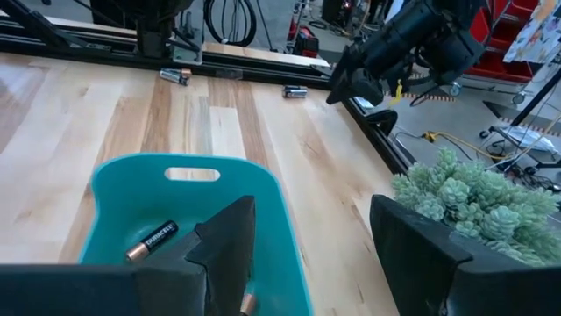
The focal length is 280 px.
Operator: In which direction and by how much should the end effector translate sideways to align with the copper-topped Duracell battery at pixel [166, 231]? Tell me briefly.
Robot: Something like 11.8 cm left.
Operator: how far is the plant at pixel [460, 194] in front of gripper along the direction its pointing
Tell me briefly.
Robot: The plant at pixel [460, 194] is 9.6 cm ahead.
Operator: Please tell me if, in the camera image, the end effector must shift up or down to be aimed at the copper-topped Duracell battery at pixel [166, 231]. Tell me briefly.
Robot: Down, as the camera sees it.
Operator: How much farther forward along the gripper's pointing direction is the copper-topped Duracell battery at pixel [166, 231] than the fingertips? Tell me briefly.
Robot: About 12.1 cm.
Operator: How far sideways must you move the gripper to be aligned with the plant at pixel [460, 194]? Tell me briefly.
Robot: 12.3 cm right, roughly.
